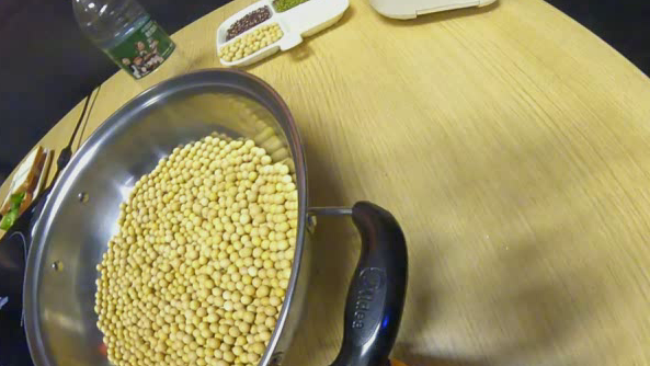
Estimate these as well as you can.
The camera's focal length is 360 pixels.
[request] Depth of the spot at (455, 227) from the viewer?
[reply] About 6.3 in from the camera.
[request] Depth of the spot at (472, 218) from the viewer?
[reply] About 6.3 in from the camera.
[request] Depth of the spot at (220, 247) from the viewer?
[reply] About 7.8 in from the camera.
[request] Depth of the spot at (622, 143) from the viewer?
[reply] About 5.8 in from the camera.
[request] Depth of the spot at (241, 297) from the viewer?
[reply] About 6.9 in from the camera.
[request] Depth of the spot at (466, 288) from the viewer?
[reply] About 5.6 in from the camera.
